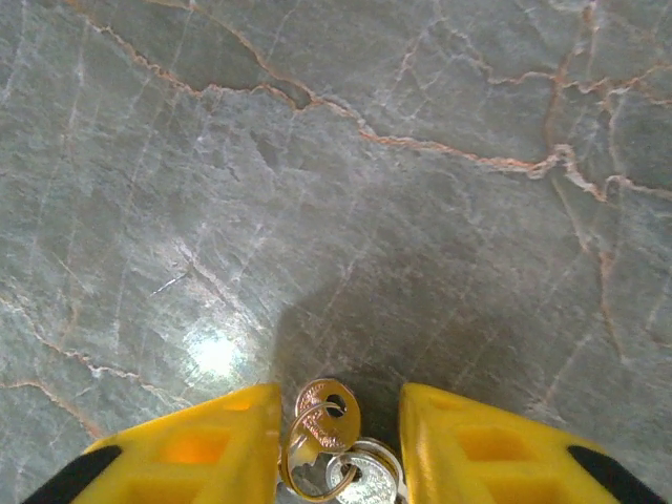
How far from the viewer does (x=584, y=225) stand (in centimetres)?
8.4

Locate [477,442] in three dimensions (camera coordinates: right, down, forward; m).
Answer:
(0.024, 0.034, 0.072)

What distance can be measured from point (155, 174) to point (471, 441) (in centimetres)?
9.0

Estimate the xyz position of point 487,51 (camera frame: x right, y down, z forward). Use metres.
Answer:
(0.031, -0.041, 0.085)

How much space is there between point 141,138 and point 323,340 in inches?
2.61

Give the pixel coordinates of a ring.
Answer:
[299,457]

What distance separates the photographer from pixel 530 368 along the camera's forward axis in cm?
8.8

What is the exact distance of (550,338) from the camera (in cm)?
8.7

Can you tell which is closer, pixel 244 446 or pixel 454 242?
pixel 244 446

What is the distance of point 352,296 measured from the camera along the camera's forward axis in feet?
0.307

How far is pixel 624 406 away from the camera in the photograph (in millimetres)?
85

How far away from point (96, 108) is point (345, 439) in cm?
10.0

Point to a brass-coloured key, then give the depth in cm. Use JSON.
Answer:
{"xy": [334, 404], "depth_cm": 9.2}

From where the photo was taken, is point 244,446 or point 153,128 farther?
point 153,128

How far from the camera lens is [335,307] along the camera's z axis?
0.309 feet

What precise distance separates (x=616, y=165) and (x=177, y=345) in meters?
0.107

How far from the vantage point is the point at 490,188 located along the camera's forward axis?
0.284ft

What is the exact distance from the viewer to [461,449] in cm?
6.4
